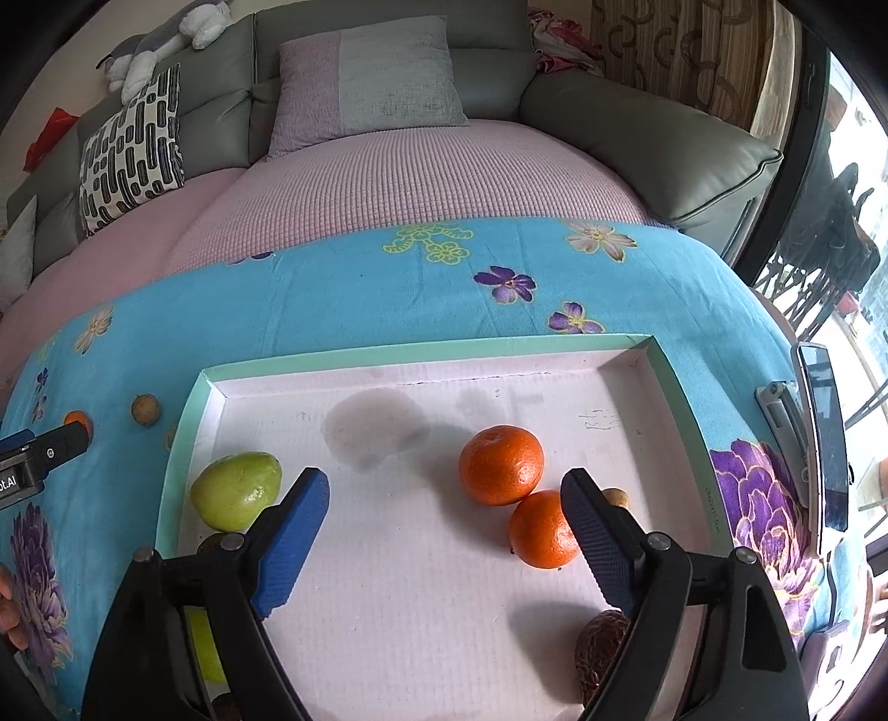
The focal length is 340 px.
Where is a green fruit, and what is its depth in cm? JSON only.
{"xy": [236, 486], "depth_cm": 13.2}
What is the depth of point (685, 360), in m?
0.20
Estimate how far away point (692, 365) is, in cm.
20.2
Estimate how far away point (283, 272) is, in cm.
27.2
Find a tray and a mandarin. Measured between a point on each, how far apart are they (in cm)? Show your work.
Tray: at (411, 614), depth ≈ 12.8 cm
Mandarin: at (500, 464), depth ≈ 13.9 cm
Gap in the image plane ≈ 8.1 cm
Depth gap = 13.9 − 12.8 = 1.1 cm
Straight-line distance = √(gap in the image plane² + depth gap²) = √(8.1² + 1.1²) = 8.2 cm
